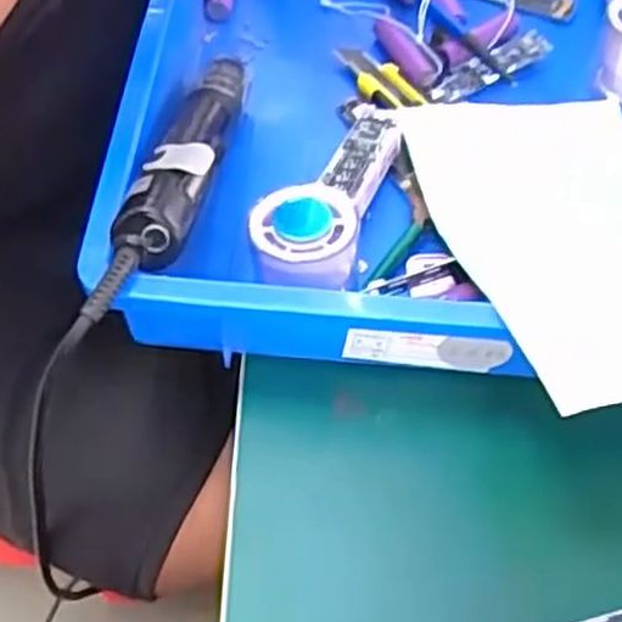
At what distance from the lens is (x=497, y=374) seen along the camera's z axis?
0.481 m

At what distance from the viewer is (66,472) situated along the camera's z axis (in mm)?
504

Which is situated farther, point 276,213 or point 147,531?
point 147,531

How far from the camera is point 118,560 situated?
51.7 centimetres

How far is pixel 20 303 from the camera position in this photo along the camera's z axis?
1.979 ft

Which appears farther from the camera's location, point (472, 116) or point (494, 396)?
point (472, 116)

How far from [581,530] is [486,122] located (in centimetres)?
27.8

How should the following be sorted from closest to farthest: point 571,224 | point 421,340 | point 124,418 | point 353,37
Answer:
point 421,340
point 124,418
point 571,224
point 353,37

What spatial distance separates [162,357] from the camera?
489mm

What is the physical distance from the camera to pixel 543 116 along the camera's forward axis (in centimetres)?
59.0

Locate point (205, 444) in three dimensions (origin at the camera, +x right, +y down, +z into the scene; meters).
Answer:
(-0.061, 0.077, 0.506)

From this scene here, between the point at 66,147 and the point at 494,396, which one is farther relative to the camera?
the point at 66,147

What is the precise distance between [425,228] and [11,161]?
0.313 meters

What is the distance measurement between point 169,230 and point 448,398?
0.573 feet

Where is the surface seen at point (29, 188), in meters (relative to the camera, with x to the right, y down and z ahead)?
(-0.208, -0.091, 0.650)

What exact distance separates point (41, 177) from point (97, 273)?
0.256 meters

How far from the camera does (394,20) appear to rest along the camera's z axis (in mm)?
626

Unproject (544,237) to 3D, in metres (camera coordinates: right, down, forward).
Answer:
(0.148, -0.046, 0.555)

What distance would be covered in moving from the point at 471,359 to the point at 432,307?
0.198ft

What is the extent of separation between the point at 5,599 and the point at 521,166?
3.059 ft

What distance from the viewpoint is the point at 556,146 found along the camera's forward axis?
580 mm

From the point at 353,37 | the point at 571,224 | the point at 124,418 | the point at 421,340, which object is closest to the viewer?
the point at 421,340

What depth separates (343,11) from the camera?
657 mm
